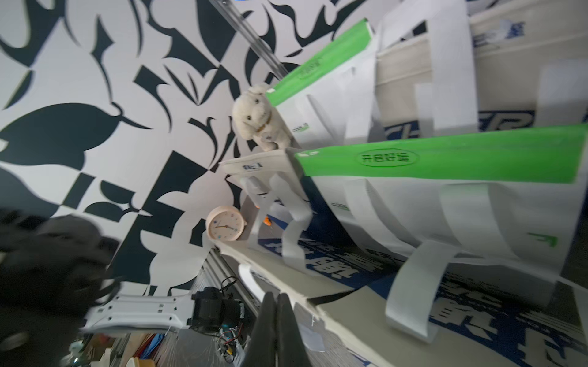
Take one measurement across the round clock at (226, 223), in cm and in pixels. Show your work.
True span ≈ 13.4 cm
Endpoints: (205, 223), (246, 223)
Apparent span = 246 − 205 = 41 px
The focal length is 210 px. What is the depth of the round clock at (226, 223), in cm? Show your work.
Distance = focal length × true span ÷ apparent span = 210 × 13.4 ÷ 41 = 68.6 cm
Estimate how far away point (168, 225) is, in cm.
71.4
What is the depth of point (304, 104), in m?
0.384
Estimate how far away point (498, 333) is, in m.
0.160
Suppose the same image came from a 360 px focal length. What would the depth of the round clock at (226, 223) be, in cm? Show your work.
Distance = focal length × true span ÷ apparent span = 360 × 13.4 ÷ 41 = 117.7 cm
